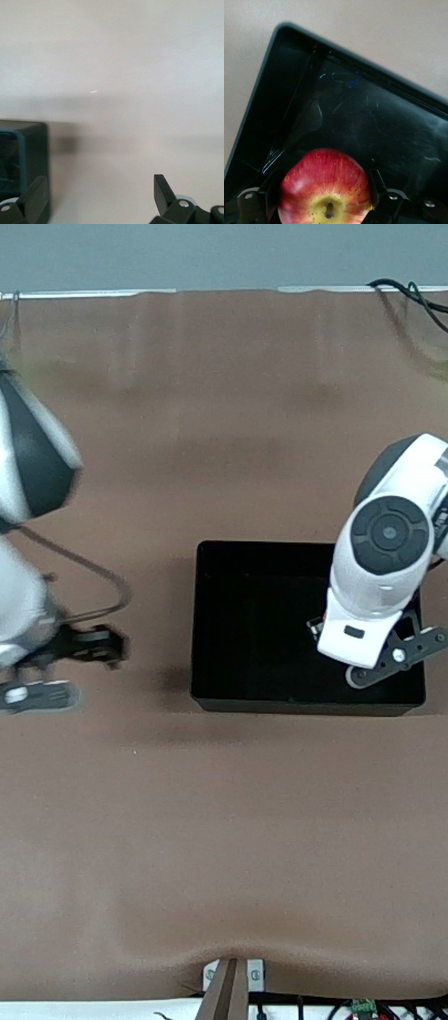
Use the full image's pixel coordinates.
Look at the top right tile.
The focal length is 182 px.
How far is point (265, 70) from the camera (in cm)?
16.6
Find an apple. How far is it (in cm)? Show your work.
Position in the image: (325, 186)
Endpoints: (280, 186), (369, 186)
Size in pixels = 369 − 280 = 89 px
Real size ≈ 6.5 cm
Depth = focal length × real size / size in pixels = 182 × 6.5 / 89 = 13.3 cm
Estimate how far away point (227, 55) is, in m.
0.269
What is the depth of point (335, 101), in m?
0.263
